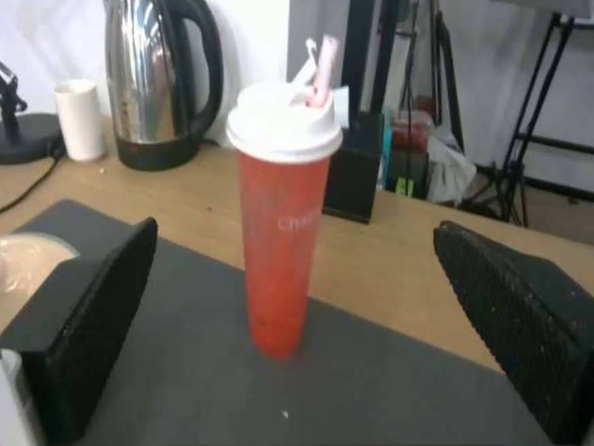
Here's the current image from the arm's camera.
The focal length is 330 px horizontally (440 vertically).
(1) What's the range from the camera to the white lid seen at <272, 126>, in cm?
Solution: 23.6
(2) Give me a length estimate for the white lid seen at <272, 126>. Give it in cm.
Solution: 8.6
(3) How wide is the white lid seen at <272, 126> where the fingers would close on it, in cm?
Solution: 5.9
